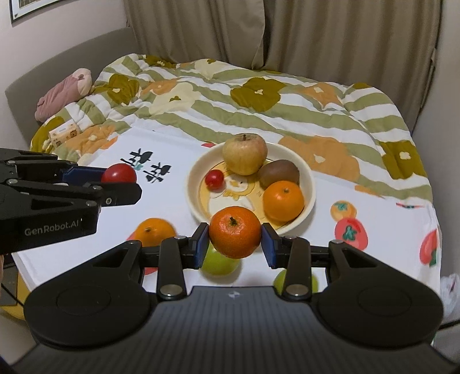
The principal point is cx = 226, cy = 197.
Question: With axes x forward, y right, z down, give the vector in meters that goes from the camera to the apple.
Answer: (0.322, 0.018, -0.034)

Question: Write the position of the kiwi relative to the camera as x, y, z, in meters, using the axes x forward, y right, z down.
Answer: (0.320, 0.069, -0.005)

Question: In meters, what is the displacement from the camera's optical center to the tangerine? Use the axes x forward, y right, z down.
Answer: (0.127, 0.001, 0.033)

